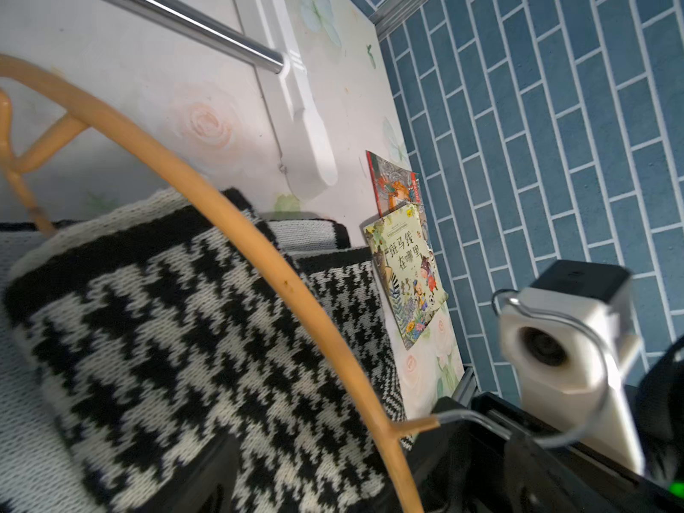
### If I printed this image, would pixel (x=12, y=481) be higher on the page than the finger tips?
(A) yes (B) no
(B)

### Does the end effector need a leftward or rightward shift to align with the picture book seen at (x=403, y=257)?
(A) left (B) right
(B)

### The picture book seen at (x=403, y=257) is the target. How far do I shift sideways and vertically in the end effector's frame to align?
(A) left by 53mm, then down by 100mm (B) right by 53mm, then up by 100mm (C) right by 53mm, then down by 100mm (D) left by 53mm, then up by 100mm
(C)

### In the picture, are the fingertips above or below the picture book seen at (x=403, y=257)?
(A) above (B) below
(B)

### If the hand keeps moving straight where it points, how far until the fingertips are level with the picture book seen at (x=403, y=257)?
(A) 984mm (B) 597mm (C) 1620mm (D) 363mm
(D)

